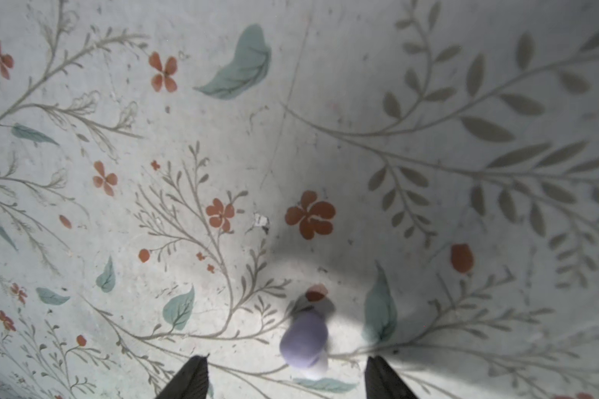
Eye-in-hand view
The distance between the lens and the loose lavender earbud near column 303, row 343 is 9.9 cm.
In its own frame, the gripper should go toward the loose lavender earbud near column 303, row 343 by 0.5 cm right and 0.6 cm up.
